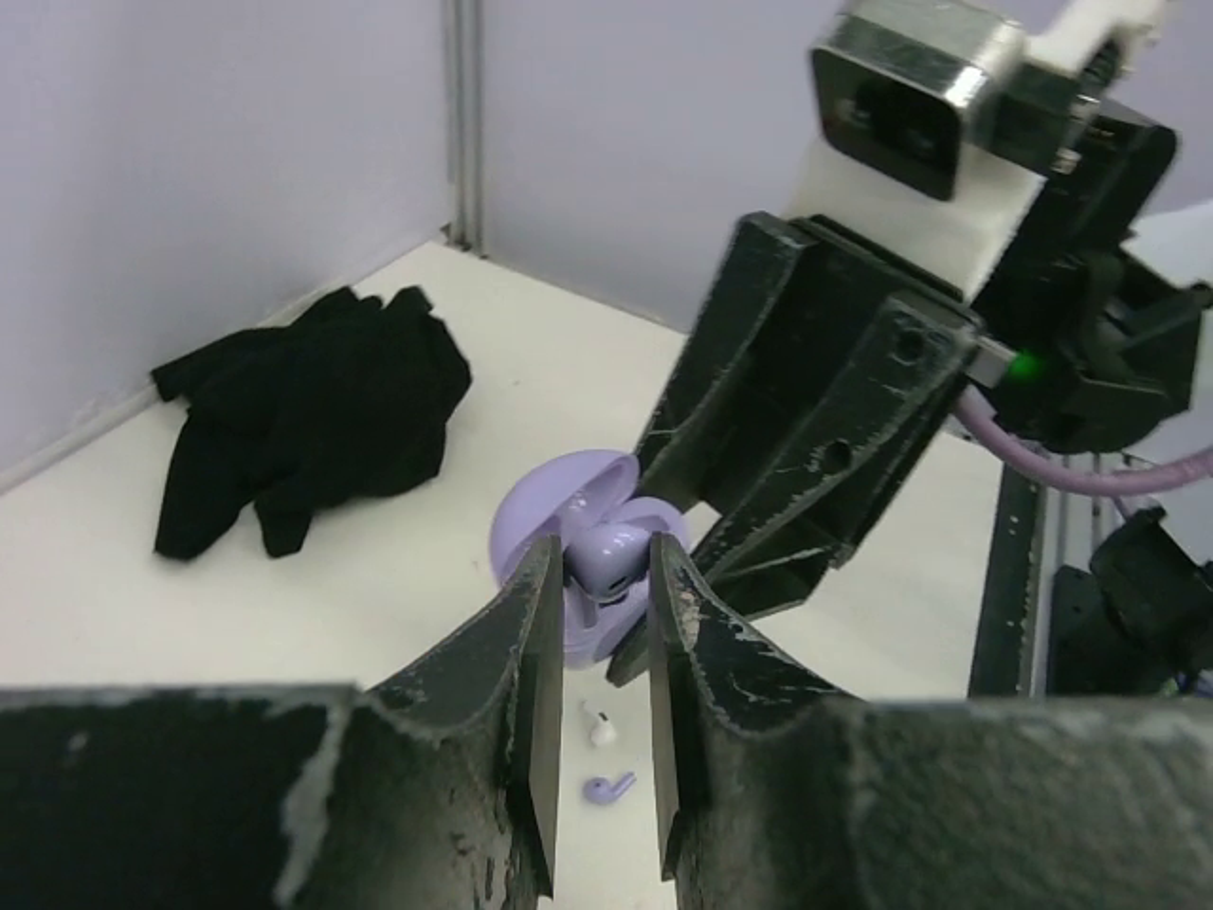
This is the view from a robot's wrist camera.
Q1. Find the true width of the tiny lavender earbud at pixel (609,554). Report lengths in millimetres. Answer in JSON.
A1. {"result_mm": 16}

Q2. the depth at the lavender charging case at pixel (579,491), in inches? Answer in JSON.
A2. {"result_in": 7.0}

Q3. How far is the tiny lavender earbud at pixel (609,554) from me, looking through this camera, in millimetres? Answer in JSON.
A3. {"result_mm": 137}

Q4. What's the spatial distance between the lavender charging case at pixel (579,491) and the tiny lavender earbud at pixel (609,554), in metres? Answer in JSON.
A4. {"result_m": 0.044}

